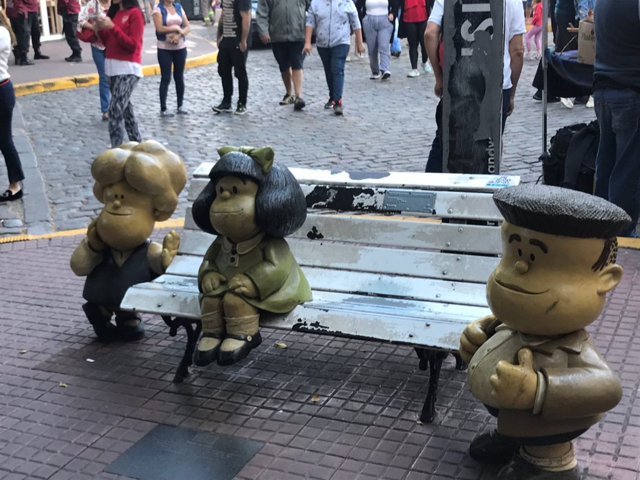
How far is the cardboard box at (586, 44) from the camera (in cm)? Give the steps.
Edges: (586, 18), (586, 64)
Physical size ≈ 37.7 cm
Size in pixels = 64 - 18 = 46 px
Focal length ≈ 850 px
Distance = focal length · physical size / size in pixels = 850 · 37.7 / 46 = 696.6 cm
